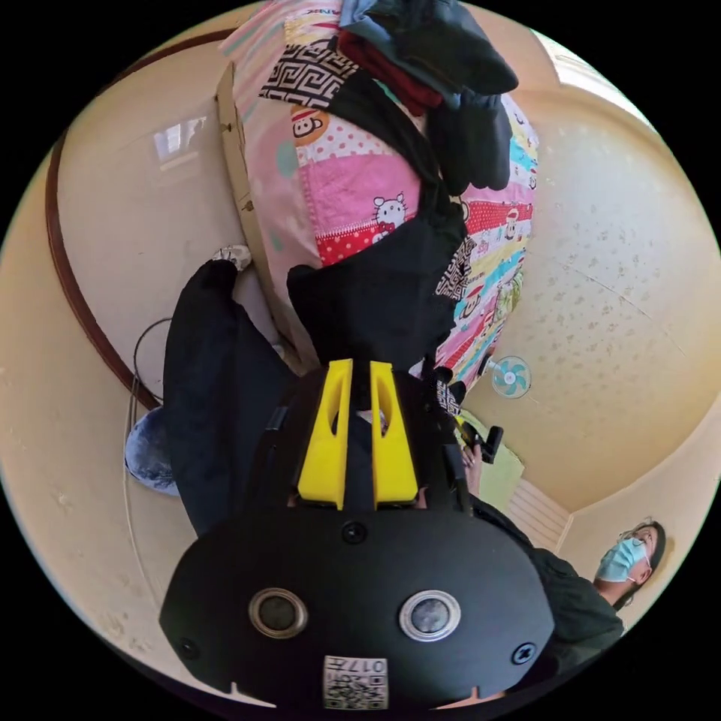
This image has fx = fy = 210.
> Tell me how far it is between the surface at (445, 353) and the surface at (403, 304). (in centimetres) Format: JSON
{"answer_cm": 49.9}
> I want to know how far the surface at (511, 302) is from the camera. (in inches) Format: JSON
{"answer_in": 45.9}
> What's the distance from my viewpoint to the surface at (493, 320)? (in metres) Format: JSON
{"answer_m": 1.225}
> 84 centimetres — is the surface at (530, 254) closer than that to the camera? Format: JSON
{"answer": false}
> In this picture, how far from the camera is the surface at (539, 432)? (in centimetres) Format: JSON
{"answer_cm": 165.7}
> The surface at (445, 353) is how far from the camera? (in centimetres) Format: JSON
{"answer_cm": 84.1}
